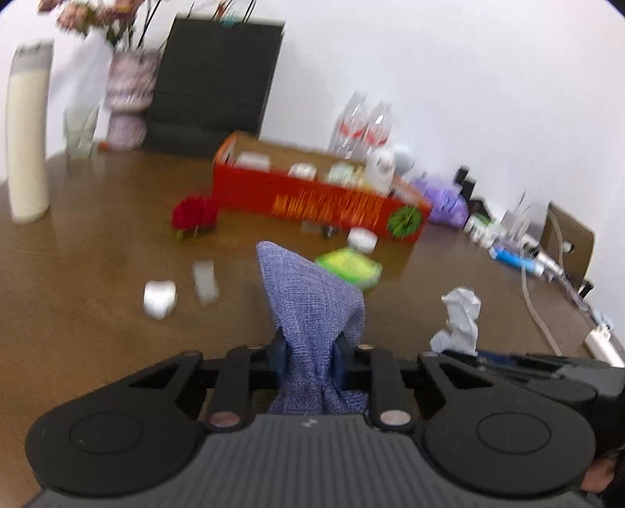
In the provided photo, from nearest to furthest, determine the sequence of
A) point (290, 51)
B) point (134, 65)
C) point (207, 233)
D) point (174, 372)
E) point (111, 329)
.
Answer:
point (174, 372) → point (111, 329) → point (207, 233) → point (134, 65) → point (290, 51)

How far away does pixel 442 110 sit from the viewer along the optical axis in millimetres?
646

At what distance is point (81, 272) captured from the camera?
0.672 feet

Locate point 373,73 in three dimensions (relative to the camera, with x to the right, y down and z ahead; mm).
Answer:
(152, -459, 591)

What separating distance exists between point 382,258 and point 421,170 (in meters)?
0.485

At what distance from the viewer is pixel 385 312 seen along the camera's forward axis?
0.281 metres

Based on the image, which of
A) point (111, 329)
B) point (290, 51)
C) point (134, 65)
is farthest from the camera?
point (290, 51)

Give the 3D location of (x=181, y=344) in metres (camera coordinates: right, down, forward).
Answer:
(-0.092, 0.058, 0.186)

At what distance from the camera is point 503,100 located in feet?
2.039

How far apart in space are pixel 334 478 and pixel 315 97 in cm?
72.3

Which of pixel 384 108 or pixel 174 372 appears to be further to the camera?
pixel 384 108

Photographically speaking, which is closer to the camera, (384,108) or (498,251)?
(498,251)

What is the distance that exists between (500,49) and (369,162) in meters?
0.622

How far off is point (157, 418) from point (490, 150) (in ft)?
3.113

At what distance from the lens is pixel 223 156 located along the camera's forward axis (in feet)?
1.262

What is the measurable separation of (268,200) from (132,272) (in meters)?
0.200

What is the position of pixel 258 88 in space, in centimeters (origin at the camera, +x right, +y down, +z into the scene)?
(-10.4, -34.3, 49.8)

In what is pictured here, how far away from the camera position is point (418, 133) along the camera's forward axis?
682 millimetres

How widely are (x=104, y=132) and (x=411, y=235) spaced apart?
0.776 m

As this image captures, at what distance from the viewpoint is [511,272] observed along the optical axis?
1.640ft

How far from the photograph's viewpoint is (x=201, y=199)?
306 millimetres

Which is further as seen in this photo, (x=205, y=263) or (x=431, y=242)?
(x=431, y=242)

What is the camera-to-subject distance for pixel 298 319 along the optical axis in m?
0.126
